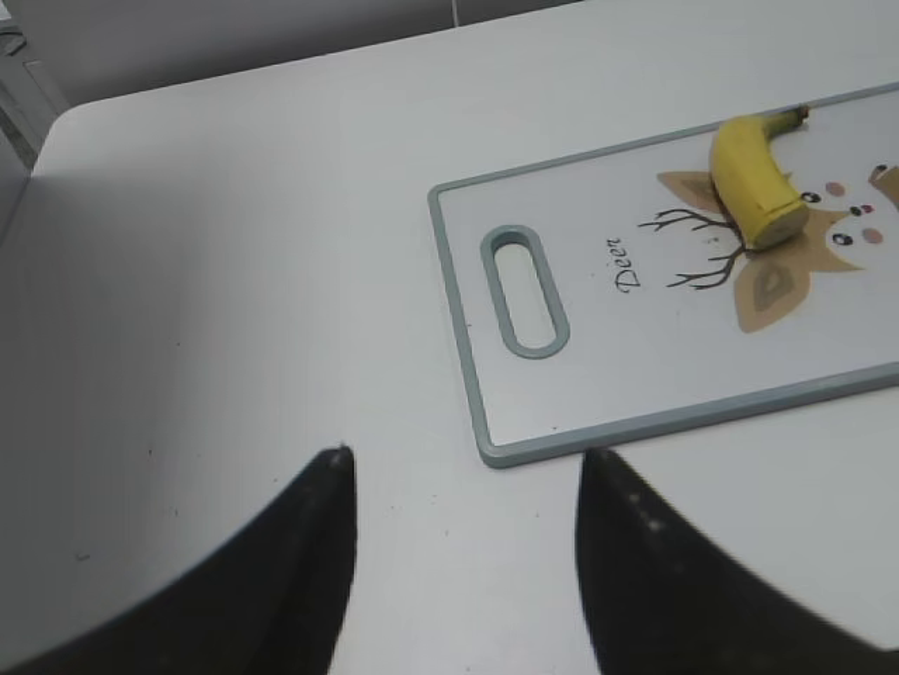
To reach the board at (562, 408), the hand has to go right.
The fingertips would draw level with the board at (562, 408) after a forward move of 23.0cm.
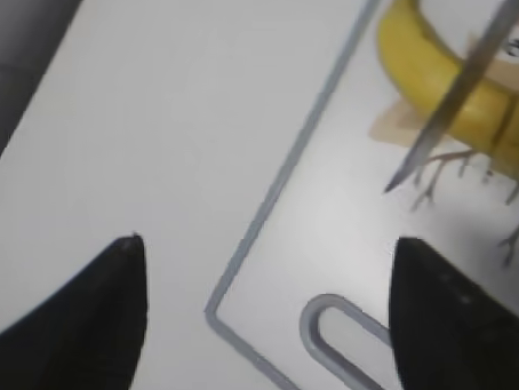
To reach the blade at (493, 23), the hand has to go right.
The fingertips would draw level with the blade at (493, 23) after a forward move of 21.1cm.
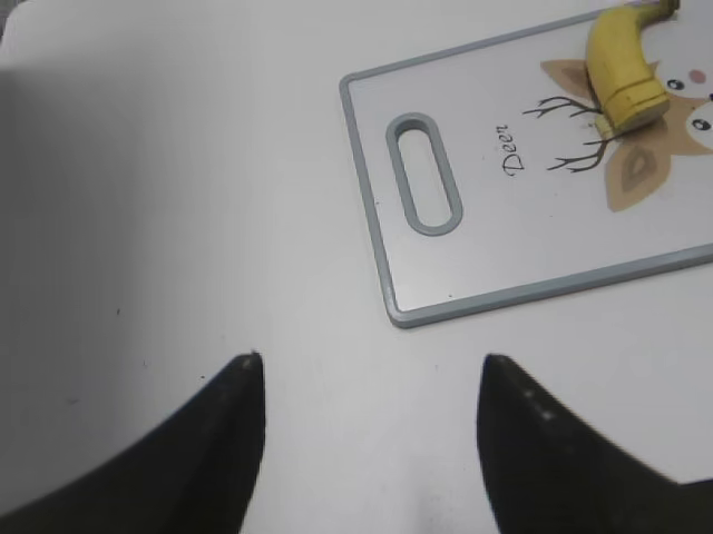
To reach the board at (479, 256), the hand has to go right.
The fingertips would draw level with the board at (479, 256) after a forward move of 23.3cm.
